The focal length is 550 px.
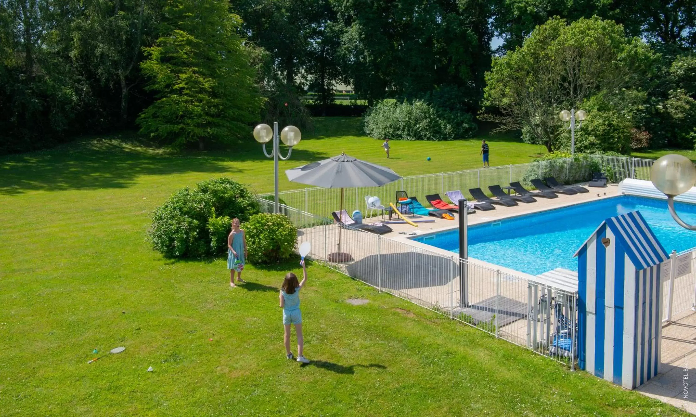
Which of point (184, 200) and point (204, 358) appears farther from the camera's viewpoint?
point (184, 200)

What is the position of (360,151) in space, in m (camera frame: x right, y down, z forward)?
(0.82, -3.86, 37.22)

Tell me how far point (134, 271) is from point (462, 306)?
7.73m

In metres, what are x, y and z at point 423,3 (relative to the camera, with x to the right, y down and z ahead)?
(6.26, -17.07, 46.03)

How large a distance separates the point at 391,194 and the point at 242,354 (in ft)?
45.4

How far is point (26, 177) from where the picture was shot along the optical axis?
2675 cm

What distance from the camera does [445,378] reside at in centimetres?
803

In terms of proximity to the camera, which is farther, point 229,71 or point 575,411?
point 229,71

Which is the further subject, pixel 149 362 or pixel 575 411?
pixel 149 362

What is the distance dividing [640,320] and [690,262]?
3.59 metres

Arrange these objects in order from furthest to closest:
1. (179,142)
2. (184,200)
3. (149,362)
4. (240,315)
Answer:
(179,142)
(184,200)
(240,315)
(149,362)

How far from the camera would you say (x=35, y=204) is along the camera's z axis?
2086 cm

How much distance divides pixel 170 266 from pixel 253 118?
25758mm

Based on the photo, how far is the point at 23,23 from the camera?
3278cm

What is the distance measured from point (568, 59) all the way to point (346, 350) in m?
25.1

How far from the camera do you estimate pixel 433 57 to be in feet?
154

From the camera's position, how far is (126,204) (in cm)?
2081

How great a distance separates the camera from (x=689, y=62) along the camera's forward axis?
1427 inches

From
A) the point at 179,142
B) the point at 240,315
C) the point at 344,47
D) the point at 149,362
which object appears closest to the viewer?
the point at 149,362

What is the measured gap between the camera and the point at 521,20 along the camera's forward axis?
4219 centimetres

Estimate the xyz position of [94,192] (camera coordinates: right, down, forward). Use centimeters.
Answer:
(-1071, -68, 2333)

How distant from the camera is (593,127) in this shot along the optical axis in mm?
27469

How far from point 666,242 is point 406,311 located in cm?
1159
